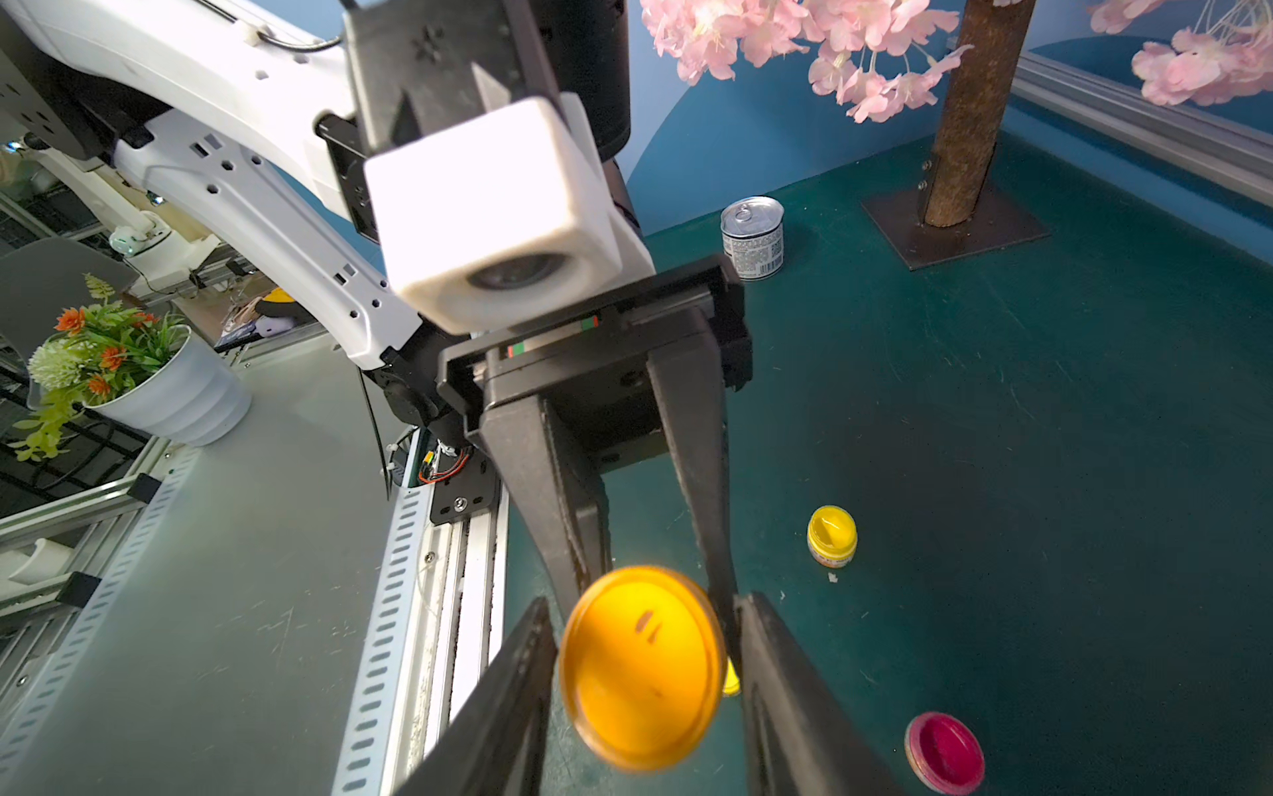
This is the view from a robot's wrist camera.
**Towing the tin can at pixel x=753, y=217 and the lid at pixel x=643, y=642 away from the lens together, is the tin can at pixel x=753, y=217 the trailing one?**
No.

**If a torch held at the camera lights two identical objects, which ends up lit more weakly, the tin can at pixel x=753, y=217 or the lid at pixel x=643, y=642?**
The tin can.

